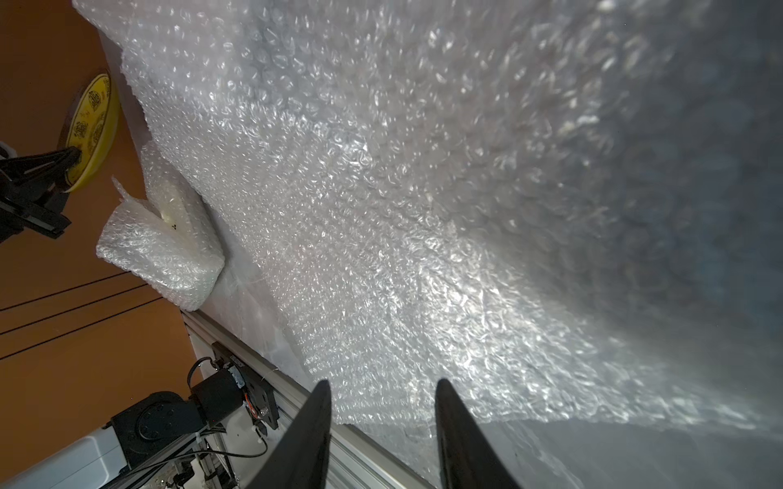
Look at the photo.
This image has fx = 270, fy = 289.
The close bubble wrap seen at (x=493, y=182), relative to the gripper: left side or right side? right
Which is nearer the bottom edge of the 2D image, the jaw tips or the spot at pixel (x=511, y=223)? the jaw tips
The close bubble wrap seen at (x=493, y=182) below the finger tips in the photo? no
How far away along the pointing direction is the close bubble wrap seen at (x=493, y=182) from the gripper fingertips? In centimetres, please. 5.0 cm
